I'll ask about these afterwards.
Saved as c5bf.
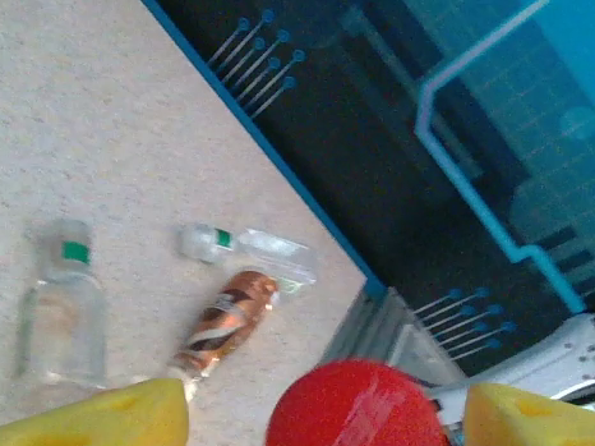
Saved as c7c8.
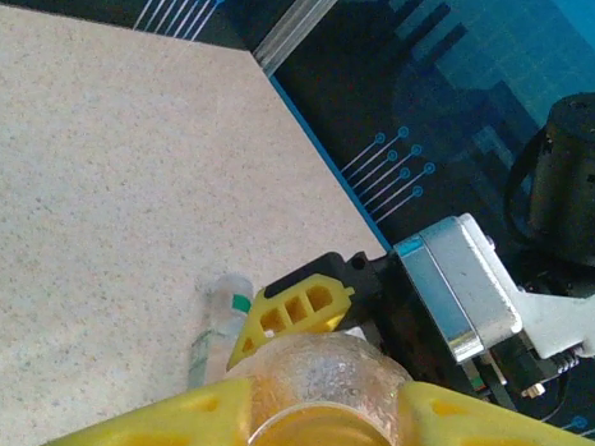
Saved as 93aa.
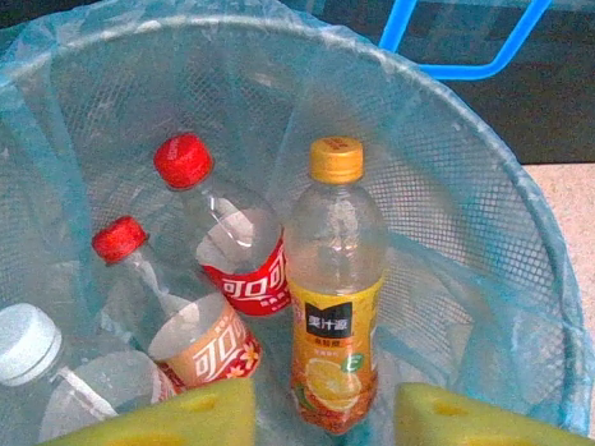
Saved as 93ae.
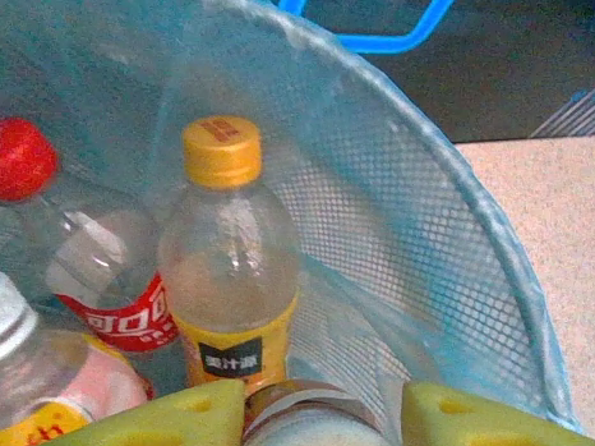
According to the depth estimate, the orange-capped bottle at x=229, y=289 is 21.2 cm from the camera.
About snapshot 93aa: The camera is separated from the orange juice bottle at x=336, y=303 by 29.8 cm.
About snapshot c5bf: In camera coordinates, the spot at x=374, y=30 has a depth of 67.8 cm.
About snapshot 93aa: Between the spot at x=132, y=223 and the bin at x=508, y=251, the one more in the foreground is the bin at x=508, y=251.
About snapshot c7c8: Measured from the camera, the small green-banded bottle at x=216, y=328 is 44.7 cm away.
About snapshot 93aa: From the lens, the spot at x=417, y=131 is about 25.5 cm away.
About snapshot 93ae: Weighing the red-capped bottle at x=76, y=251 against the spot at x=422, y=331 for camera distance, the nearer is the spot at x=422, y=331.
